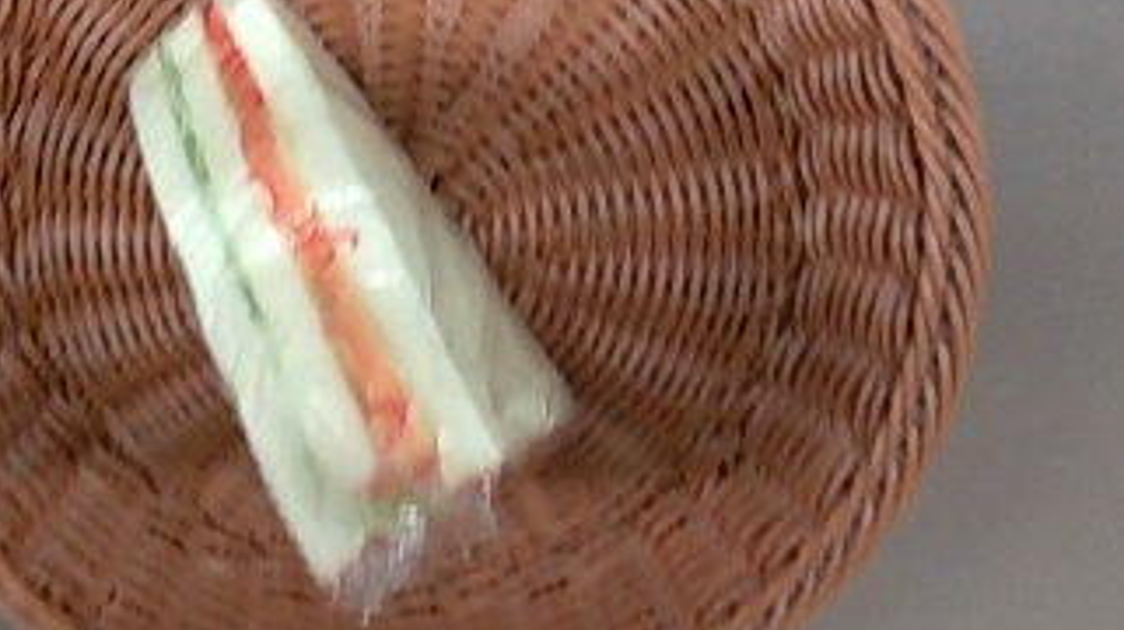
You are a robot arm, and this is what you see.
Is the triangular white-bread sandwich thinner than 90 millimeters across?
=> Yes.
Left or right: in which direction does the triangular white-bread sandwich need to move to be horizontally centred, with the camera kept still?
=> Right.
